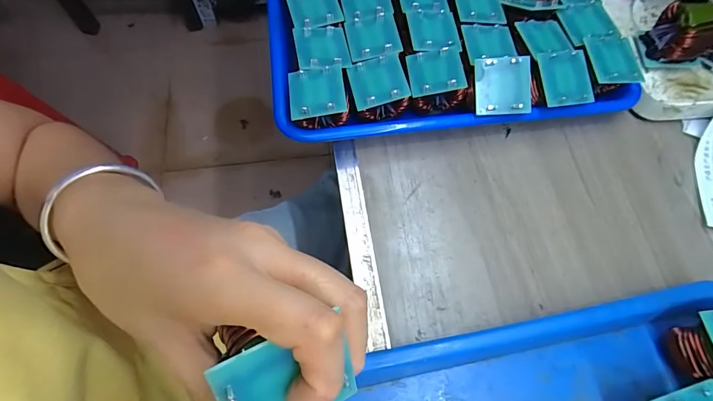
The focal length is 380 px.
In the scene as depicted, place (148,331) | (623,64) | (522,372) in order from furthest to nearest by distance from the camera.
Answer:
1. (623,64)
2. (522,372)
3. (148,331)

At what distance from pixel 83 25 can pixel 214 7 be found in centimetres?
49.2

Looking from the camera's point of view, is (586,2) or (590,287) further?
(586,2)

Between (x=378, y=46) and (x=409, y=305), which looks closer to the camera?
(x=409, y=305)

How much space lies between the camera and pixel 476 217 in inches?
12.61

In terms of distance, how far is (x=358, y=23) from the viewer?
34.4 centimetres

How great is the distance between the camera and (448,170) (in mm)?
337

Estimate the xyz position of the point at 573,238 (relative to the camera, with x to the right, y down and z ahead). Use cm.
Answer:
(18.1, 3.2, 31.6)

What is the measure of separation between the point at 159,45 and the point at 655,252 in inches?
65.33

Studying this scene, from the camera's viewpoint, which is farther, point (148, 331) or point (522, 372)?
point (522, 372)

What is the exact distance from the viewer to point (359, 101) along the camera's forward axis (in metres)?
0.309

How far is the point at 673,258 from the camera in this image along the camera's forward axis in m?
0.310

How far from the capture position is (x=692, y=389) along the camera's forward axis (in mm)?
227

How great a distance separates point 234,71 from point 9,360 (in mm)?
1424

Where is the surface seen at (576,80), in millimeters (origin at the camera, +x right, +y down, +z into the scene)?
(187, -102, 321)

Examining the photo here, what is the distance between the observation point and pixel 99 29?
4.757ft

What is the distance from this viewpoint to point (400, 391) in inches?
10.21

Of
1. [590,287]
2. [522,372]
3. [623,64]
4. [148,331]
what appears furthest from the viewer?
[623,64]

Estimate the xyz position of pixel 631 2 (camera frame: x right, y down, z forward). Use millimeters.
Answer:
(287, -207, 394)

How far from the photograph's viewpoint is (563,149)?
0.350 meters

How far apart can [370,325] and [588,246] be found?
0.193m

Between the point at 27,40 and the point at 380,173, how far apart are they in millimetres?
1808

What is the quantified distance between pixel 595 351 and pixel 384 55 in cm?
28.3
